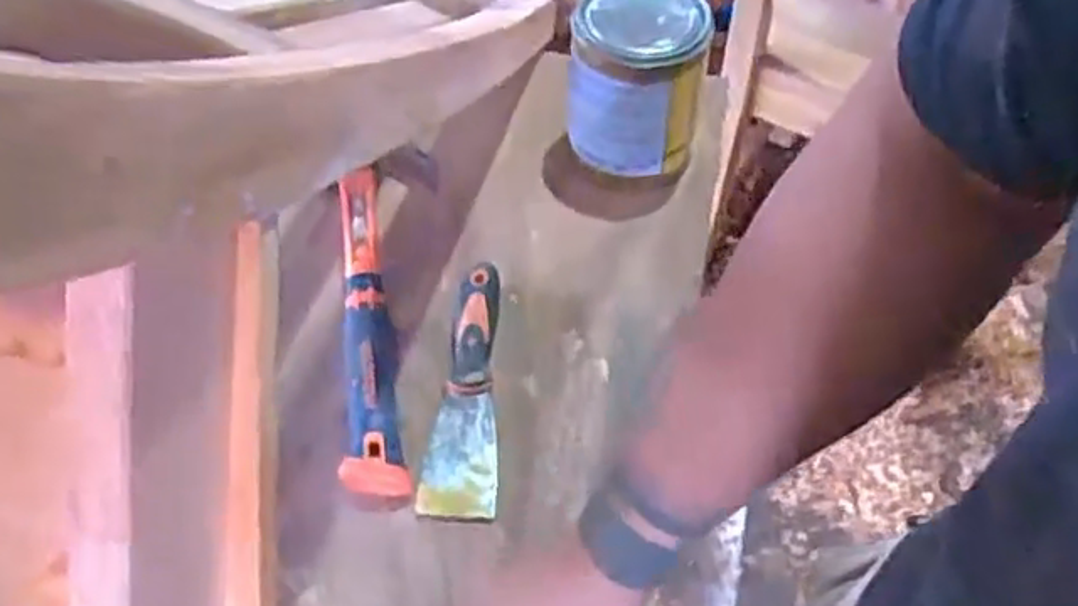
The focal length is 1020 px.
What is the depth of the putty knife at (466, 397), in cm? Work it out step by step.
Edges: (481, 262), (454, 519)
Physical size parallel to the image plane ≈ 18.0 cm
Size in the image = √((481 − 454)² + (519 − 262)²) = 258 px
Depth = focal length × physical size ÷ size in the image = 1020 × 18.0 ÷ 258 = 71.2 cm
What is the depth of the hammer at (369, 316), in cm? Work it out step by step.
Edges: (341, 179), (378, 507)
Physical size parallel to the image plane ≈ 23.7 cm
Size in the image = √((378 − 341)² + (507 − 179)²) = 330 px
Depth = focal length × physical size ÷ size in the image = 1020 × 23.7 ÷ 330 = 73.3 cm
